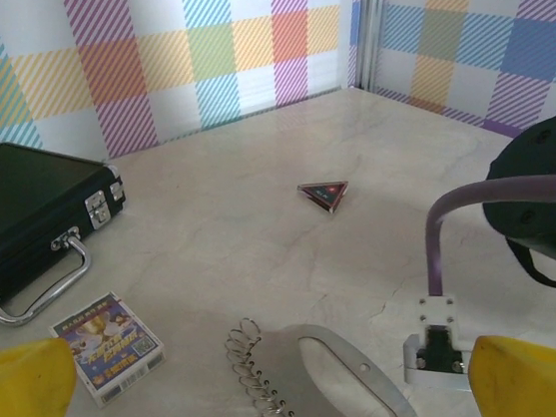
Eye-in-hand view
Query: From this vantage point, how far off is the counter located at (255, 220)?
Result: Maybe 47.6 centimeters.
Query: what depth is the point at (376, 190) at
Result: The depth is 52.7 centimeters.
Query: Tell me how far into the scene the point at (258, 398) sits, measured from the camera.
Result: Roughly 28.9 centimeters from the viewpoint.
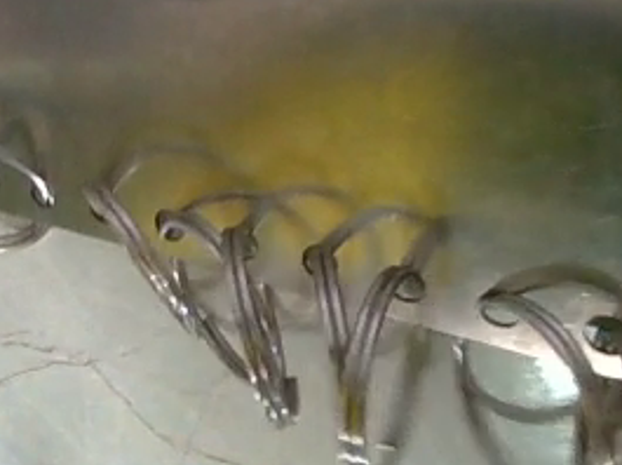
Query: From this vantage point, how far off is the point at (120, 393)?
Result: Maybe 13.5 centimeters.
Query: what depth is the point at (364, 238) at
Result: The depth is 10.7 centimeters.
Query: Tell me how far into the scene the point at (618, 146) sits, measured from the camera.
Result: Roughly 9.1 centimeters from the viewpoint.
